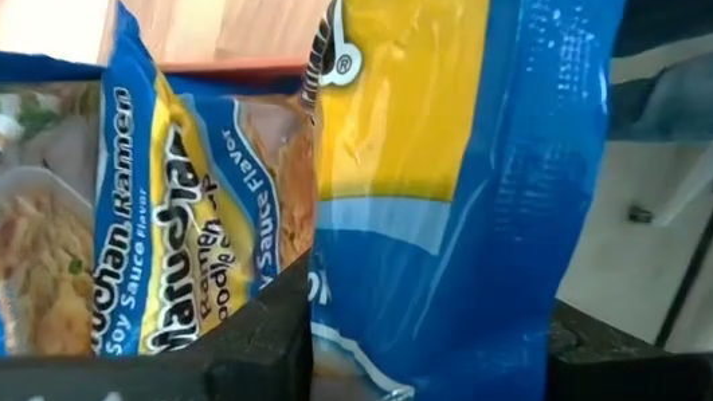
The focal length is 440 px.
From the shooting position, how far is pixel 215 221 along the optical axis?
0.144 m

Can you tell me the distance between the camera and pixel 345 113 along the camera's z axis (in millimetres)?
65

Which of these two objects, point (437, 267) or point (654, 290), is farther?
point (654, 290)

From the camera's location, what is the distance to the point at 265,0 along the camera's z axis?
0.201 m

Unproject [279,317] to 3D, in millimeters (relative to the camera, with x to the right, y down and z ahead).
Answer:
(-12, 18, 67)

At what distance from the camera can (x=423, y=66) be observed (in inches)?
2.37

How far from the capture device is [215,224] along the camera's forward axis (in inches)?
5.67

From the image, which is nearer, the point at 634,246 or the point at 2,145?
the point at 2,145

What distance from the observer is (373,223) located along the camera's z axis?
2.53 inches

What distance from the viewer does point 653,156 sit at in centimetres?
135.7

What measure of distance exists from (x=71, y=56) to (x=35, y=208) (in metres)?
0.101

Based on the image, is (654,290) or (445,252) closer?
(445,252)

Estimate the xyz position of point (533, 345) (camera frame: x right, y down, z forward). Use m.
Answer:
(0.025, 0.020, 0.061)

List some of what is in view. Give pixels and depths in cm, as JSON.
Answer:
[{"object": "noodle packets", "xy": [465, 173], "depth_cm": 5.9}]

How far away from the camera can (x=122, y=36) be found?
11.6cm

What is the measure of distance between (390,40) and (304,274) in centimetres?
4.5
